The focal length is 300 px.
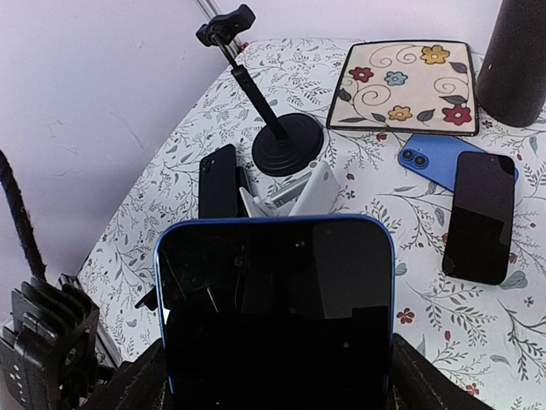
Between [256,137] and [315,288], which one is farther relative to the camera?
[256,137]

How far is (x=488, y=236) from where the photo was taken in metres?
0.246

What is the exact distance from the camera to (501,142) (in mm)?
291

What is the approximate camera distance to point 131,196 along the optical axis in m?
0.574

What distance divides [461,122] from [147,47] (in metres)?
0.633

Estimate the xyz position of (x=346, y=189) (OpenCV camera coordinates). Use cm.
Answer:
(9.1, -1.9, 36.3)

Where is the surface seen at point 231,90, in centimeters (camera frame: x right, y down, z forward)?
(-8.9, -24.1, 59.4)

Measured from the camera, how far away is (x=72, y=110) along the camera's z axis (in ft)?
1.625

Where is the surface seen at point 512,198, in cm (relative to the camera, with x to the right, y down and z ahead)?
(25.4, -0.7, 24.4)

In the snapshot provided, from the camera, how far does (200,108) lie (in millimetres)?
617

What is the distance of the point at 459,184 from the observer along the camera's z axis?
0.282 metres

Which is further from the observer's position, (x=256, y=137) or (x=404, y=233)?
(x=256, y=137)

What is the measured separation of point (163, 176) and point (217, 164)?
151mm

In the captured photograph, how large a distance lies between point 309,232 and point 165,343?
0.188ft

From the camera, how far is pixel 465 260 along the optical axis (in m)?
0.250

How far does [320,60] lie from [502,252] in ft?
1.492

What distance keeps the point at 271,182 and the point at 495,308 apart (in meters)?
0.325

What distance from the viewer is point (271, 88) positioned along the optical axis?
0.537m

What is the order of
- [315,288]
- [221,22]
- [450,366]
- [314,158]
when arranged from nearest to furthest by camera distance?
[315,288]
[450,366]
[221,22]
[314,158]

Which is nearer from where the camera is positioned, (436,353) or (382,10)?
(436,353)

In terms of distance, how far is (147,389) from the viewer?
0.228 feet

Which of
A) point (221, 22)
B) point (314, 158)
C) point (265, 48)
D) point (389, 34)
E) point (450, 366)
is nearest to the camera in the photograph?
point (450, 366)

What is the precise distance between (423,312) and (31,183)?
0.700m
